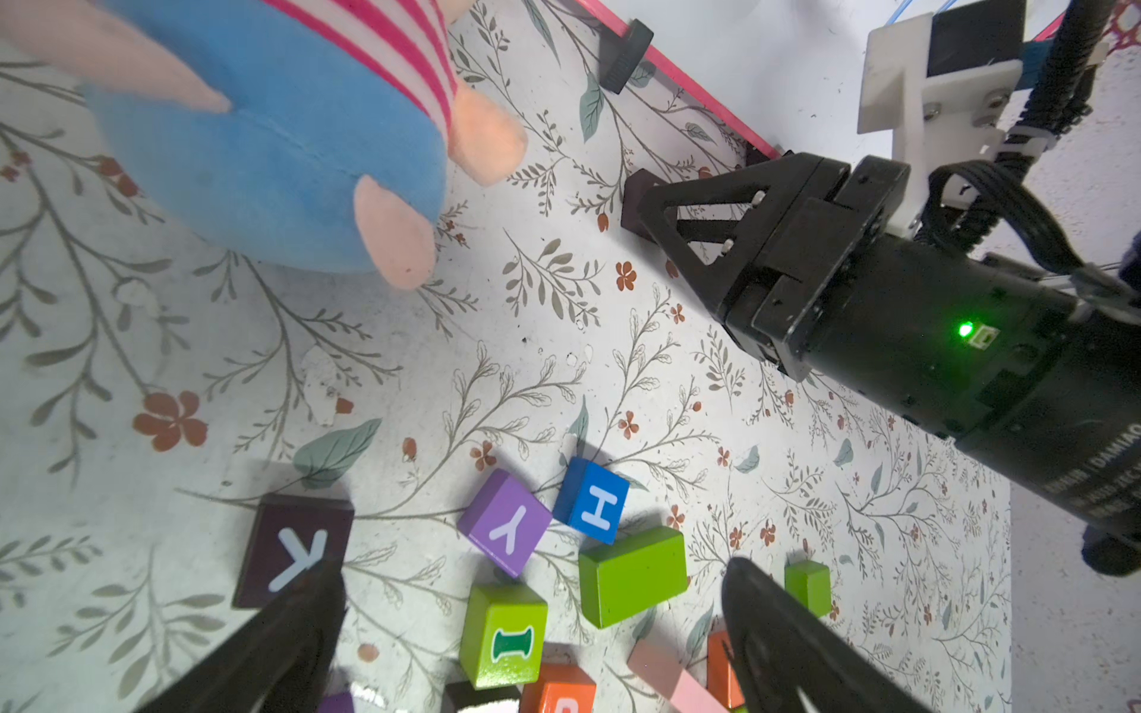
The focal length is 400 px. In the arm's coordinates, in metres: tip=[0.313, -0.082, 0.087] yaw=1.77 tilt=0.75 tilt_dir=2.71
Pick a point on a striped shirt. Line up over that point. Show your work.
Striped shirt: at (390, 33)
Spot straight below the gripper: (448, 503)
Gap right in the image ~ -0.038 m
Gap up in the image ~ 0.127 m
Image right, in the arm's axes = (cos(yaw), sin(yaw)) = (cos(1.77), sin(1.77)) = (-0.198, 0.980)
Image up, in the arm's axes = (-sin(yaw), cos(yaw)) = (-0.980, -0.198)
Move = gap right * image right + gap up * image up = -0.038 * (-0.198, 0.980) + 0.127 * (-0.980, -0.198) = (-0.117, -0.062) m
New position = tip + move = (0.313, -0.082) + (-0.117, -0.062) = (0.196, -0.144) m
Length of the move = sqrt((-0.117)**2 + (-0.062)**2) = 0.132 m
Lined up already (within 0.02 m)? 0.132 >= 0.02, so no
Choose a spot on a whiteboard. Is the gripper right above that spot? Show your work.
Whiteboard: at (774, 55)
Spot straight below the gripper: (448, 503)
Gap right in the image ~ 0.174 m
Gap up in the image ~ 0.228 m
Image right, in the arm's axes = (cos(yaw), sin(yaw)) = (cos(1.77), sin(1.77)) = (-0.198, 0.980)
Image up, in the arm's axes = (-sin(yaw), cos(yaw)) = (-0.980, -0.198)
Move = gap right * image right + gap up * image up = 0.174 * (-0.198, 0.980) + 0.228 * (-0.980, -0.198) = (-0.258, 0.125) m
New position = tip + move = (0.313, -0.082) + (-0.258, 0.125) = (0.055, 0.043) m
Length of the move = sqrt((-0.258)**2 + 0.125**2) = 0.287 m
Lined up (within 0.02 m)? 0.287 >= 0.02, so no
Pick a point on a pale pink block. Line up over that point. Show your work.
Pale pink block: at (651, 662)
Spot straight below the gripper: (448, 503)
Gap right in the image ~ 0.102 m
Gap up in the image ~ -0.082 m
Image right, in the arm's axes = (cos(yaw), sin(yaw)) = (cos(1.77), sin(1.77)) = (-0.198, 0.980)
Image up, in the arm's axes = (-sin(yaw), cos(yaw)) = (-0.980, -0.198)
Move = gap right * image right + gap up * image up = 0.102 * (-0.198, 0.980) + (-0.082) * (-0.980, -0.198) = (0.060, 0.116) m
New position = tip + move = (0.313, -0.082) + (0.060, 0.116) = (0.373, 0.034) m
Length of the move = sqrt(0.060**2 + 0.116**2) = 0.131 m
Lined up already (within 0.02 m)? 0.131 >= 0.02, so no
